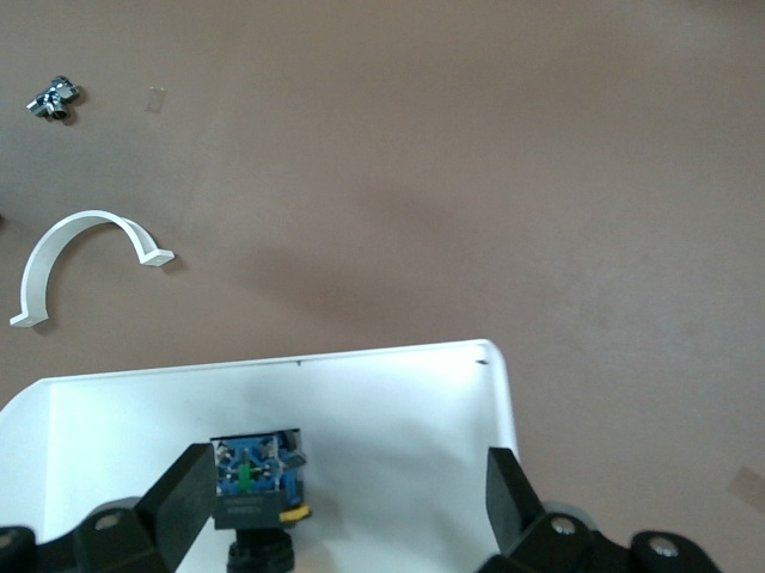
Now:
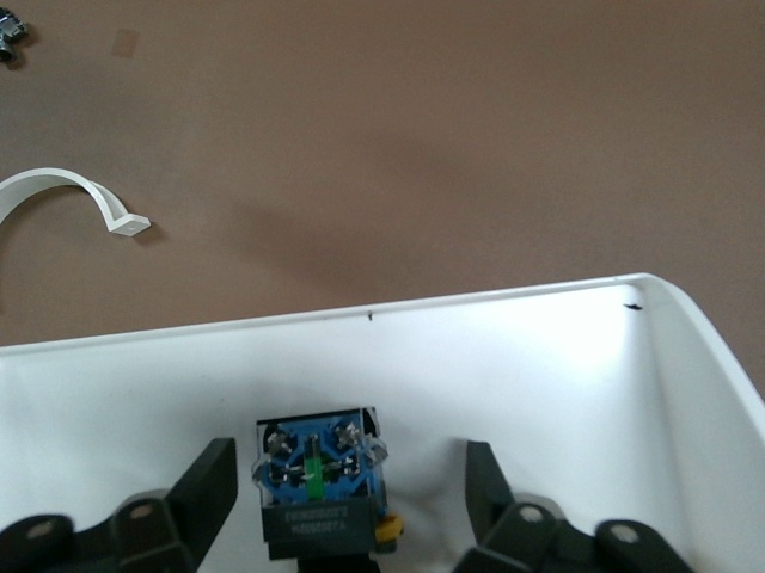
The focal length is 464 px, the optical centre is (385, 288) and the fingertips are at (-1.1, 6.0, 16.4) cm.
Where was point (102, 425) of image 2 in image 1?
[120, 435]
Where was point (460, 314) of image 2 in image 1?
[361, 364]
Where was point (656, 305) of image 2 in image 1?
[491, 363]
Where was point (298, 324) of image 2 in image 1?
[249, 367]
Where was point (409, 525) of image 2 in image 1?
[319, 510]
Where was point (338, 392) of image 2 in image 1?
[276, 416]
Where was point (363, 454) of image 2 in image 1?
[275, 463]
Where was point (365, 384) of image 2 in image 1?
[294, 412]
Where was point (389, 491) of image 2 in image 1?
[307, 486]
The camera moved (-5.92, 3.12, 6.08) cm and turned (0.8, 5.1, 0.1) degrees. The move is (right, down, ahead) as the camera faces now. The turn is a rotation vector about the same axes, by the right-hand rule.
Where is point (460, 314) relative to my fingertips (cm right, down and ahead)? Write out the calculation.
Match in image 1: (361, 364)
Lens distortion: small
Corrected for the turn = (361, 364) rotated by (-0.8, -5.1, -0.1) degrees = (319, 371)
Disparity in x = 319 - 460 = -141 px
Pixels from centre = 319 - 385 = -66 px
Depth = (focal length × move right - pixels from centre × move ahead) / disparity = (464 × (-5.92) - (-66) × 6.08) / (-141) = (-2746.88 - (-401.28)) / (-141) = -2345.6 / (-141) = 16.6 cm
Right of the camera = (x - centre x) × depth / focal length = (460 - 385) × 16.6 / 464 = 2.7 cm
Down from the camera = (y - centre y) × depth / focal length = (314 - 288) × 16.6 / 464 = 0.9 cm
Offset = (right, down, depth) - fingertips = (2.7, 0.9, 16.6) - (-1.1, 6.0, 16.4) = (3.8, -5.1, 0.2) cm
Would closing now pinch that exact spot? no
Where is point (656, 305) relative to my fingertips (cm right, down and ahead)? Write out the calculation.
Match in image 1: (491, 363)
Lens distortion: small
Corrected for the turn = (491, 363) rotated by (-0.8, -5.1, -0.1) degrees = (449, 368)
Disparity in x = 449 - 656 = -207 px
Pixels from centre = 449 - 385 = 64 px
Depth = (focal length × move right - pixels from centre × move ahead) / disparity = (464 × (-5.92) - 64 × 6.08) / (-207) = (-2746.88 - 389.12) / (-207) = -3136 / (-207) = 15.1 cm
Right of the camera = (x - centre x) × depth / focal length = (656 - 385) × 15.1 / 464 = 8.8 cm
Down from the camera = (y - centre y) × depth / focal length = (305 - 288) × 15.1 / 464 = 0.6 cm
Offset = (right, down, depth) - fingertips = (8.8, 0.6, 15.1) - (-1.1, 6.0, 16.4) = (9.9, -5.4, -1.3) cm
Would closing now pinch that exact spot? no
